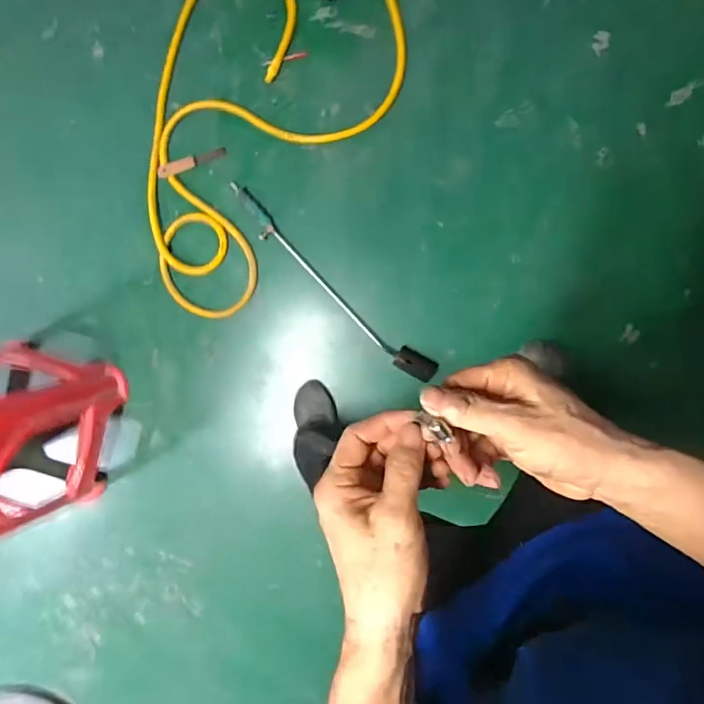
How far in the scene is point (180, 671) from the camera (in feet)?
4.518

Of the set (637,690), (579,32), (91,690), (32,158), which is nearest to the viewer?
(637,690)

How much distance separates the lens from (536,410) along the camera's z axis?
30.6 centimetres

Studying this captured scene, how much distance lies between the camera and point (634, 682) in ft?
1.002

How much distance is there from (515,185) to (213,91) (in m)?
0.786

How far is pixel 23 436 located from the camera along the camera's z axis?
3.269ft

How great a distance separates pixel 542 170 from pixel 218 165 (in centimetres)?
79.7

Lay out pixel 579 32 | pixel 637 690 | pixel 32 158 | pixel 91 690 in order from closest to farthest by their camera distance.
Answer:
pixel 637 690
pixel 579 32
pixel 91 690
pixel 32 158

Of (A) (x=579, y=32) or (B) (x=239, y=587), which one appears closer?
(A) (x=579, y=32)

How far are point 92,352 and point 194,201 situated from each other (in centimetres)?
47.5

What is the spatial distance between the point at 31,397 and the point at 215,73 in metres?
0.882

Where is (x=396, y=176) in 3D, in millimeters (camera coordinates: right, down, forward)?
(110, -445, 1236)

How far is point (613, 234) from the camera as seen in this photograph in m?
1.190

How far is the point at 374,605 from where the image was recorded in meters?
0.299

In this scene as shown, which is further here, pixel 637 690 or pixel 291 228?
pixel 291 228

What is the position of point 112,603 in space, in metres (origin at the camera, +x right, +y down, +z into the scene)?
(-0.626, 0.648, 1.354)

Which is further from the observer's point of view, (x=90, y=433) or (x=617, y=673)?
(x=90, y=433)

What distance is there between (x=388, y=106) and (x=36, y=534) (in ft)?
4.581

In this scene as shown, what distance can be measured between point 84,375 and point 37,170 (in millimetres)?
857

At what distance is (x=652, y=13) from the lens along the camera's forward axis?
43.06 inches

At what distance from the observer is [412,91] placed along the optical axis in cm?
118.5

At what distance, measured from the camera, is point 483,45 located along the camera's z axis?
115.1 cm

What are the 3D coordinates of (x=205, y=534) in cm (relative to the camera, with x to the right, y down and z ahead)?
(-38.8, 47.2, 135.8)
